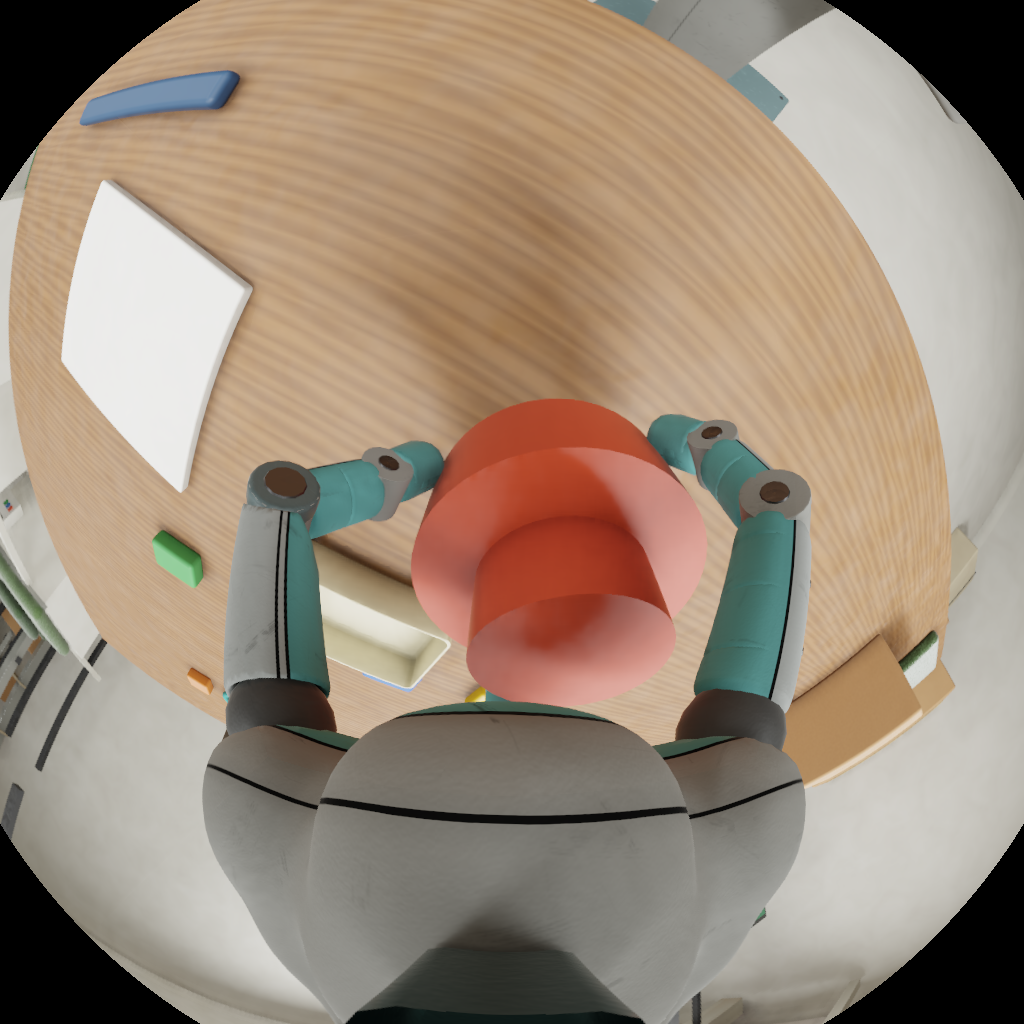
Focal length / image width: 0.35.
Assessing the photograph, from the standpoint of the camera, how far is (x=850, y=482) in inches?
9.79

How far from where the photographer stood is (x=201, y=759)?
2.24 m

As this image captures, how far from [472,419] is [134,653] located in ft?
4.02

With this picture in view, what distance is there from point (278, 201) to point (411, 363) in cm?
15.9

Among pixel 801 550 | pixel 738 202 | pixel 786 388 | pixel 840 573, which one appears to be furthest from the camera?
pixel 840 573

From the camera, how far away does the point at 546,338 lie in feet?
0.66

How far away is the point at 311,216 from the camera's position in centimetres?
14.9

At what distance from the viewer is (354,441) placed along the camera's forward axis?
24.2 centimetres

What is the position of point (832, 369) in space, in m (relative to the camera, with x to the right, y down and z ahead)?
(0.257, -0.114, 0.192)

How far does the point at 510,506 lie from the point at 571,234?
0.556 ft

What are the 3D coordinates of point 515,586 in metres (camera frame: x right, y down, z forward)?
(0.001, 0.021, 0.101)

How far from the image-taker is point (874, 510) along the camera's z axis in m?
0.27

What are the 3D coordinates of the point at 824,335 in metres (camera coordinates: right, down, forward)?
(0.239, -0.135, 0.179)

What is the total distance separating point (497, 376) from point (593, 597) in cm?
16.8

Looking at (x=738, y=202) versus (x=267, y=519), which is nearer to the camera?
(x=267, y=519)

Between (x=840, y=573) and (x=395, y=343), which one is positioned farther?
(x=840, y=573)

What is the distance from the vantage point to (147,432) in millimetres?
213

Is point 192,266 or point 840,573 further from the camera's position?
point 840,573

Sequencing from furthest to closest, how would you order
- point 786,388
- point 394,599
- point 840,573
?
point 840,573, point 394,599, point 786,388

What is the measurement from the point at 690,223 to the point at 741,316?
7.1 centimetres

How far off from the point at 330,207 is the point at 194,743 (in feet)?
16.16

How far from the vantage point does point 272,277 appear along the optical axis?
0.557ft

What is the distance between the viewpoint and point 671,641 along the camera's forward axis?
0.10 m
